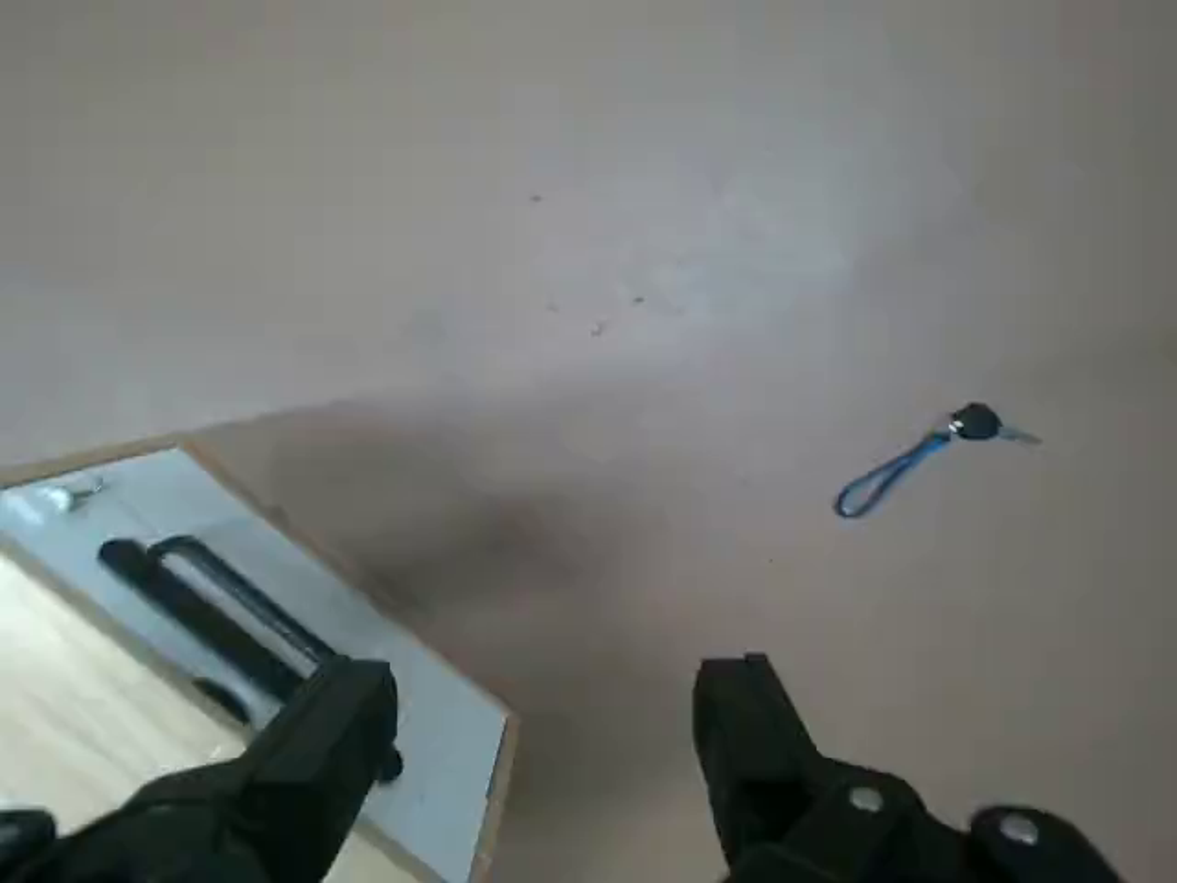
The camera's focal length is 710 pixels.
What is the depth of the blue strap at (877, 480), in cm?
52.8
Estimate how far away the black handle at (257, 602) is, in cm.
38.3
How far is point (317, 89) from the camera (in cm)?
49.8
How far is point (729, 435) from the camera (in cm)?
53.2
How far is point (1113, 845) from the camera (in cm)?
58.2
